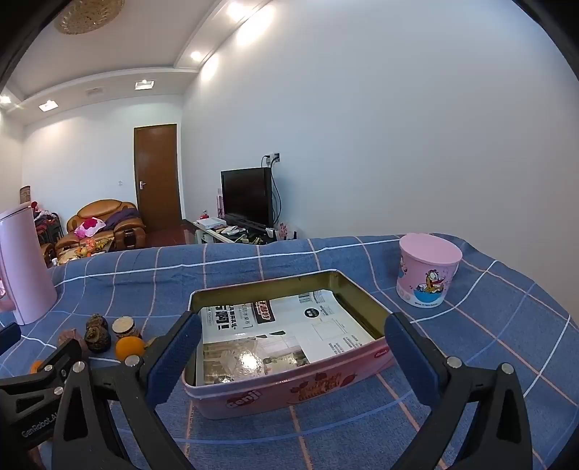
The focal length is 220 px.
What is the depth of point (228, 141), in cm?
211.8
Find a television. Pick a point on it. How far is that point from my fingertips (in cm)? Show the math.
Where the fingertips would meet: at (293, 310), depth ~ 12.9 cm
Television: at (248, 203), depth ~ 176.5 cm
Forward = object depth - fingertip depth = 176.5 - 12.9 = 163.6 cm
Right of the fingertips ~ -35.6 cm
Down from the fingertips ~ -41.3 cm
Distance = sqrt(forward**2 + right**2 + down**2) = sqrt(163.6**2 + (-35.6)**2 + (-41.3)**2) = 172.4 cm
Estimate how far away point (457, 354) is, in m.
0.184
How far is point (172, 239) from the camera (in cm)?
318.0
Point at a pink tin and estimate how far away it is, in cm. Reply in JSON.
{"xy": [429, 258], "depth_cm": 25.5}
